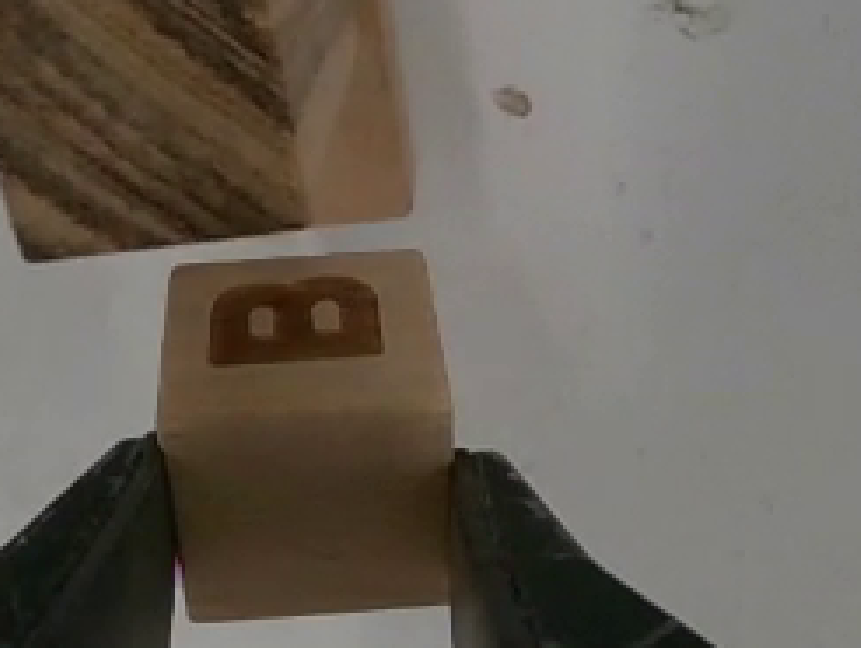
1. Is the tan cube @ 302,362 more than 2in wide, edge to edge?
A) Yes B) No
B)
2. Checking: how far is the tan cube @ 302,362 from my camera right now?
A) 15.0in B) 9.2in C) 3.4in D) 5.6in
D)
